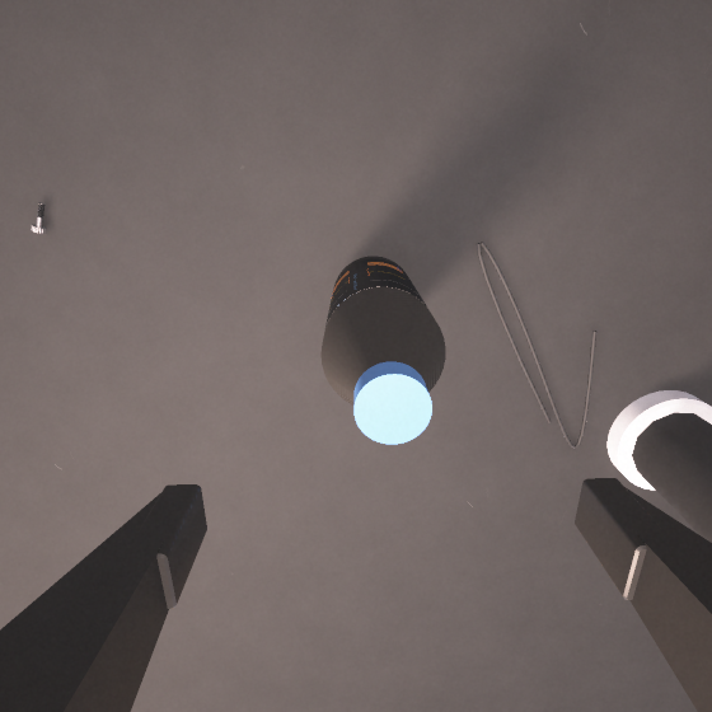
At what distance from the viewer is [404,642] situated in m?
0.490

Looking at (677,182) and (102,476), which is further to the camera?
(102,476)

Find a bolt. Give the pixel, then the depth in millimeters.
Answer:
(40,220), 333 millimeters

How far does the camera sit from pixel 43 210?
0.333 metres

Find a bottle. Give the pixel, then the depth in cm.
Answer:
[383, 340], 19.7 cm

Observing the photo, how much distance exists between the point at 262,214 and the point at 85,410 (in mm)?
230

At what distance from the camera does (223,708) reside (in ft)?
1.721

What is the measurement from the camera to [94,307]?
0.362 metres

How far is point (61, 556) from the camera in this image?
1.468 ft

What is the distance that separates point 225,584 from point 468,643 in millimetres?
267

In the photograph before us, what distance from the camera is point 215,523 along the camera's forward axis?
435 mm

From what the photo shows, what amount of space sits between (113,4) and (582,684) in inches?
29.88

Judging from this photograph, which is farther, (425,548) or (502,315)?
(425,548)

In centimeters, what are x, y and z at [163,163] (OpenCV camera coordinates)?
(-13.8, -13.8, 32.6)

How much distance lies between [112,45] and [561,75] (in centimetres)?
30.1

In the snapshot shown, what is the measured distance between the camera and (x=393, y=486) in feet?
1.382

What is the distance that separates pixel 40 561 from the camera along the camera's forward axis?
45.0 centimetres

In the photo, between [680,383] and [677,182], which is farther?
[680,383]

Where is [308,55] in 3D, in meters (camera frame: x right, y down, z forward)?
(-0.032, -0.201, 0.304)
